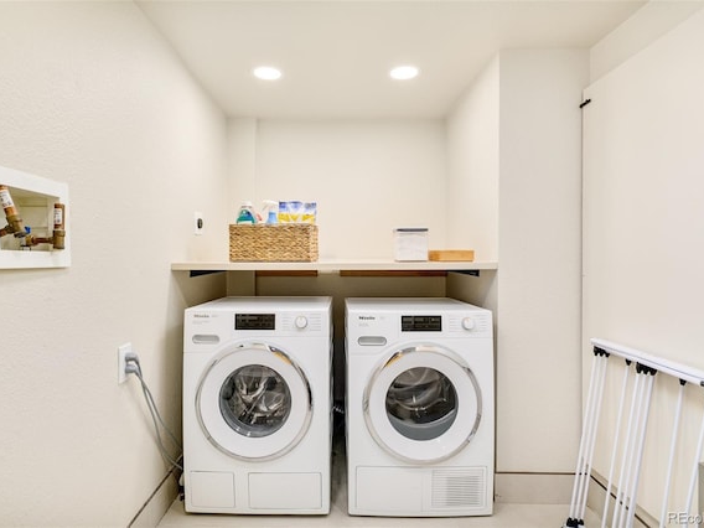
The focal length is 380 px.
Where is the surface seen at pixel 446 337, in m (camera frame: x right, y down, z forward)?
(0.42, 0.33, 1.68)

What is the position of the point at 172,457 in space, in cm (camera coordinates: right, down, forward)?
(-86, 93, 181)

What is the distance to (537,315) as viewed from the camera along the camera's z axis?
5.94ft

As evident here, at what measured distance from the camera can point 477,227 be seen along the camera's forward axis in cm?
210

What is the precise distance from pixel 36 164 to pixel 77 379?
2.11 feet

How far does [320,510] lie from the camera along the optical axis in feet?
5.52

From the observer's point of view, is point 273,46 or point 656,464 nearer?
point 656,464

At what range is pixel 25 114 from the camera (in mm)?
964

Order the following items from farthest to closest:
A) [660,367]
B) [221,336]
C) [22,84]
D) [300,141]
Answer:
[300,141]
[221,336]
[660,367]
[22,84]

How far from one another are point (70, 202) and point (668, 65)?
2045 millimetres

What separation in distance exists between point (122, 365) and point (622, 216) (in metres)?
2.04

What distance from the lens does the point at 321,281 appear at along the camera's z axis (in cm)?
269

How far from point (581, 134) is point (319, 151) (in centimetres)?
163

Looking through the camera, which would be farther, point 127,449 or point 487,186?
point 487,186

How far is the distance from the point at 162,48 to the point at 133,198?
0.75m

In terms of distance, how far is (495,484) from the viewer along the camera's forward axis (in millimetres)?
1828

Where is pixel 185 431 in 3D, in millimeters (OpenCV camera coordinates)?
(-738, 743, 1666)

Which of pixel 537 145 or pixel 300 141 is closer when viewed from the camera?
pixel 537 145

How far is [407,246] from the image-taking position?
199 centimetres

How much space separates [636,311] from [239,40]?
6.65 ft

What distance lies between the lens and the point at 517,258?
1.81 m

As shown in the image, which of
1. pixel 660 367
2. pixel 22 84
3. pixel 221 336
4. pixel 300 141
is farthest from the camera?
pixel 300 141

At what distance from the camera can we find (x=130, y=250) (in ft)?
4.77
